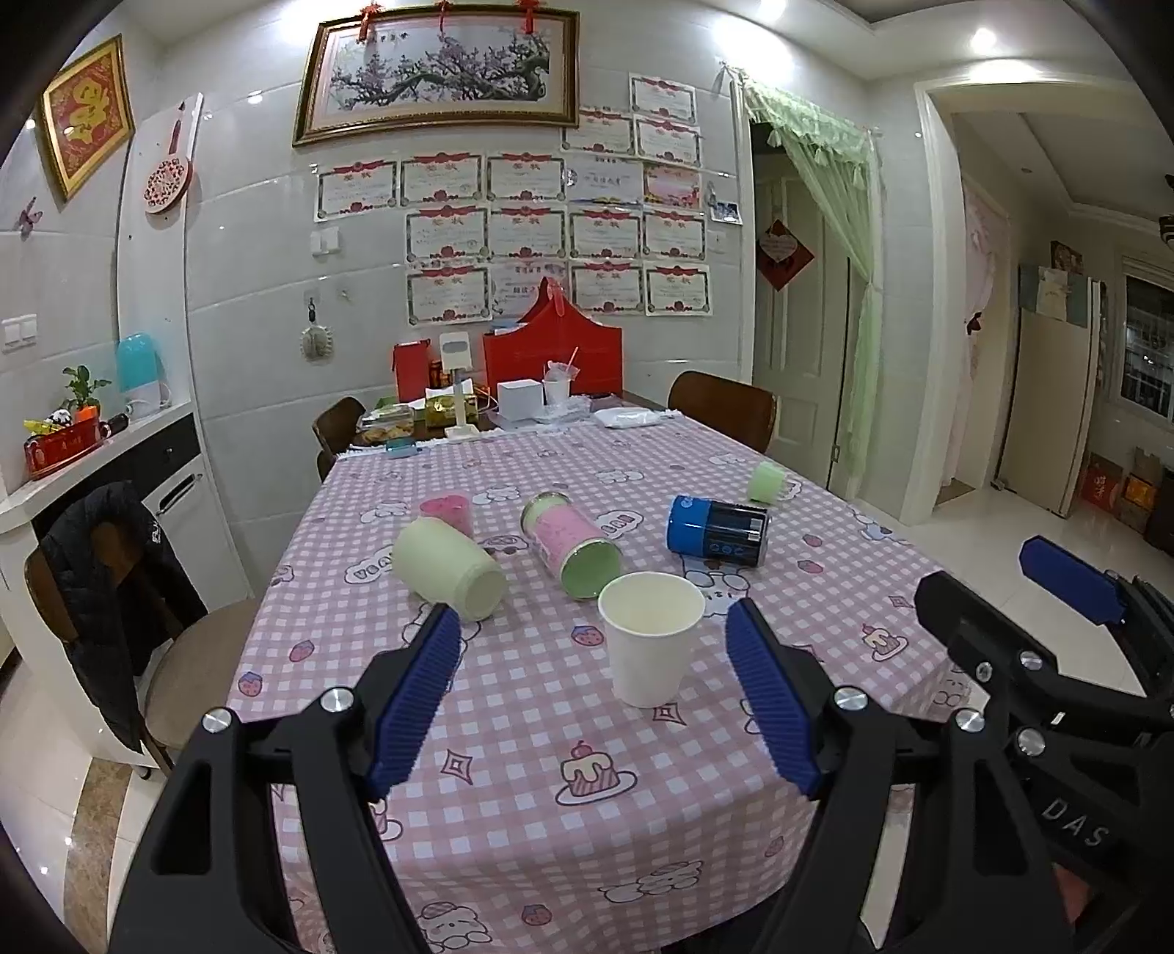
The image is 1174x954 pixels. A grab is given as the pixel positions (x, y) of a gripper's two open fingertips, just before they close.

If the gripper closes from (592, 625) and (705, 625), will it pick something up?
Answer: Yes

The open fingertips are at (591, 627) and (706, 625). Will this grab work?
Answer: Yes

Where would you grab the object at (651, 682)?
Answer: [[587, 629], [711, 637]]

